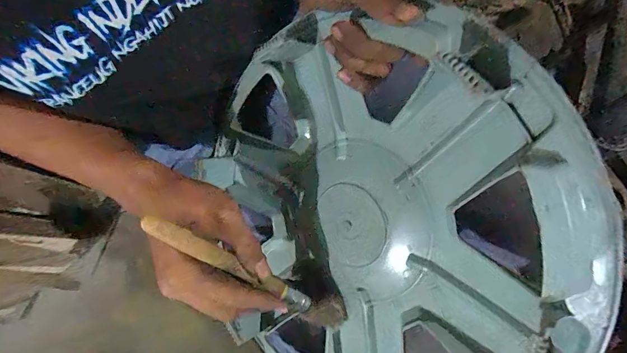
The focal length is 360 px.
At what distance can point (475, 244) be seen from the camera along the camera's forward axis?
0.802 feet

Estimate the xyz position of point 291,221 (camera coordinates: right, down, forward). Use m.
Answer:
(-0.022, 0.046, 0.371)

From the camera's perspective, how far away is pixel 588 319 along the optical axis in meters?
0.202

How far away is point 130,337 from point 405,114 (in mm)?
787

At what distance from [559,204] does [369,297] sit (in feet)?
0.580

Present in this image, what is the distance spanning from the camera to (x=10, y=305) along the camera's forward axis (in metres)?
0.725

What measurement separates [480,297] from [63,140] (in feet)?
1.203

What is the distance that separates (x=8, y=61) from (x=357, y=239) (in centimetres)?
27.8

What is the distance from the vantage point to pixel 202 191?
29.6 cm

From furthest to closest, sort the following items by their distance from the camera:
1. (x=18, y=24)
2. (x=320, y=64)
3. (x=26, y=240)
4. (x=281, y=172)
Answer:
(x=26, y=240) > (x=281, y=172) > (x=320, y=64) > (x=18, y=24)

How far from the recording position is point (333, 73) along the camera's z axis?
31.0cm

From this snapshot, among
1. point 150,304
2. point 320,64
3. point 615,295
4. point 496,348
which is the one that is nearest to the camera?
point 615,295

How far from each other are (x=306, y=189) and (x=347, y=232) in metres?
0.061

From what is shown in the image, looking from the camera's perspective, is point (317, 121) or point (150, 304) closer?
point (317, 121)

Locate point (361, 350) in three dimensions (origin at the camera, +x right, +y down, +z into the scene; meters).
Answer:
(0.044, 0.158, 0.329)

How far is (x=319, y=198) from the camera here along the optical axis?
335 millimetres

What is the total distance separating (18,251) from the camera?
59.3 cm

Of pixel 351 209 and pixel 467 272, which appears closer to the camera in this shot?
pixel 467 272

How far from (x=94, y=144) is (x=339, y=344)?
28.9cm

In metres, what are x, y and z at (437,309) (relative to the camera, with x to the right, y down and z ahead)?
(0.097, 0.104, 0.283)

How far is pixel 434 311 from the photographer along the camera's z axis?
0.285 m

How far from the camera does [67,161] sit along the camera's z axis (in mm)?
327

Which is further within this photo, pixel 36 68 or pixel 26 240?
pixel 26 240
